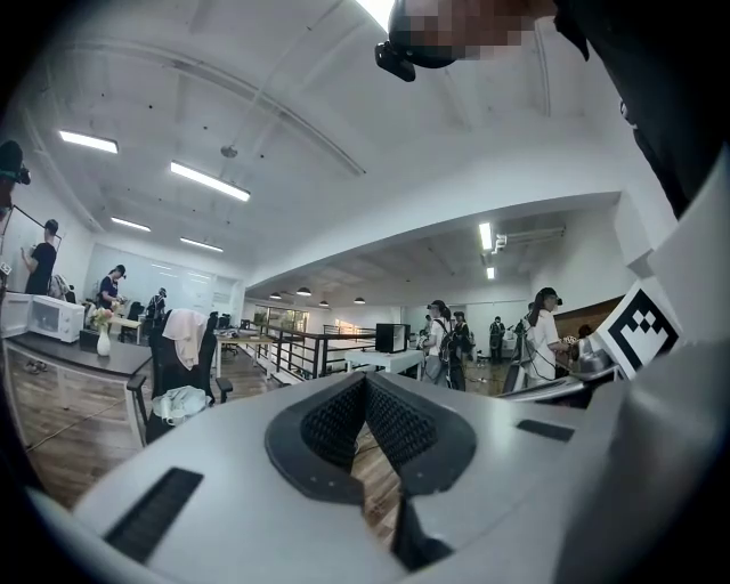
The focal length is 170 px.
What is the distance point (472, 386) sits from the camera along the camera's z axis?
106.39 inches

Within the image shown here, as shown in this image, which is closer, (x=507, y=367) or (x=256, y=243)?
(x=507, y=367)

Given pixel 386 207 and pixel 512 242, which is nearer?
pixel 386 207

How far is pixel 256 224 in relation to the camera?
165.33 inches

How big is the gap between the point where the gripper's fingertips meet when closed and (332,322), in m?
5.817

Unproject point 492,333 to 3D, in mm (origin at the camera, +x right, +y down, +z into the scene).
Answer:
(4088, 1346, 4549)

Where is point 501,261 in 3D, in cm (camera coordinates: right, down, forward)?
(373.7, -78.5, 382.8)

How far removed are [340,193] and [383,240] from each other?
150.1 cm

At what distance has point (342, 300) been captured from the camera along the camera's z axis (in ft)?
19.907

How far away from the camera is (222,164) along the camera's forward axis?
221.6 cm

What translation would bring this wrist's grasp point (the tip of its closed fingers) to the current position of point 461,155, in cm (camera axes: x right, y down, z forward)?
(108.0, -154.0, 132.1)

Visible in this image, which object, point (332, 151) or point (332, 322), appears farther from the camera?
point (332, 322)

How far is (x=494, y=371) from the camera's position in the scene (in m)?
3.379

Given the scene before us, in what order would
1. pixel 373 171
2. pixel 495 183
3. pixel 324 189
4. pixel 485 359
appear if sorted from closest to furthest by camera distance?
pixel 495 183 → pixel 373 171 → pixel 324 189 → pixel 485 359

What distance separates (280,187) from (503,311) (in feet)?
22.694

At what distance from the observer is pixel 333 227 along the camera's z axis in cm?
260.3

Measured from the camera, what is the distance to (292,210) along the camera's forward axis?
3676 millimetres

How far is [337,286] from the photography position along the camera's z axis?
6207mm

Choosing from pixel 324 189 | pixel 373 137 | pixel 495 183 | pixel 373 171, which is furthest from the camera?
pixel 324 189

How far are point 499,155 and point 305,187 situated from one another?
3164mm

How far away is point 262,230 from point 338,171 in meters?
3.237

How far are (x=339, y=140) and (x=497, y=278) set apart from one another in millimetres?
5787

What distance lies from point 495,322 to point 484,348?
91.6cm

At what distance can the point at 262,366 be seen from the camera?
3.472 m

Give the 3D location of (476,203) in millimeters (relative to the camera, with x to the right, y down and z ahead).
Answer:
(1020, -783, 1269)

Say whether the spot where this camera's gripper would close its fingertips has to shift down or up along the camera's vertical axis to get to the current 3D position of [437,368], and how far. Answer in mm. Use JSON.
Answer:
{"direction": "down", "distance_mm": 977}

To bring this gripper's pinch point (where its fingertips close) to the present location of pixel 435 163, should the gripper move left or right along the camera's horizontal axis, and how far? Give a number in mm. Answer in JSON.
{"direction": "right", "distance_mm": 843}
